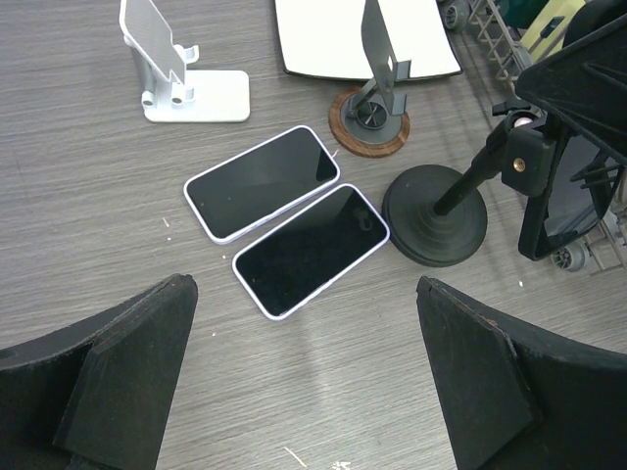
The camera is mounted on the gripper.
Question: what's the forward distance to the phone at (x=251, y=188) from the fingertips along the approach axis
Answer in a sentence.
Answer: The approach depth from the fingertips to the phone at (x=251, y=188) is about 20.1 cm.

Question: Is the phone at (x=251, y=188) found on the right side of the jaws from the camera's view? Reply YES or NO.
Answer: NO.

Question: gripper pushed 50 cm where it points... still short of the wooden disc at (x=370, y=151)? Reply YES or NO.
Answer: NO.

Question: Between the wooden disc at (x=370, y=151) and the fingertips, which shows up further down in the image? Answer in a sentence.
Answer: The fingertips are further down in the image.

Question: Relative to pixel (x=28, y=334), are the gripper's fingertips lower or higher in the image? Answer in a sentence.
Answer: The gripper's fingertips are higher in the image.

